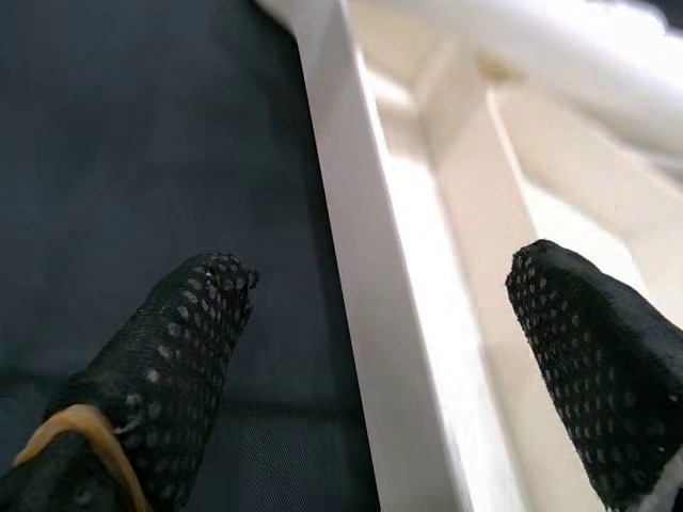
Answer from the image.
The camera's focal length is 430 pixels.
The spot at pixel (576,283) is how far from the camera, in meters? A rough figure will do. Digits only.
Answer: 0.07
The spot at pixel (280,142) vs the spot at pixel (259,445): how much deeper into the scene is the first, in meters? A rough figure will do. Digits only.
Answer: 0.06
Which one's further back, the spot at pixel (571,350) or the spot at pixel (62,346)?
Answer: spot at pixel (62,346)
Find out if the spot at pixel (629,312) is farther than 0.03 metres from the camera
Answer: Yes
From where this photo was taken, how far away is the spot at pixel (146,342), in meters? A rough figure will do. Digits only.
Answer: 0.06
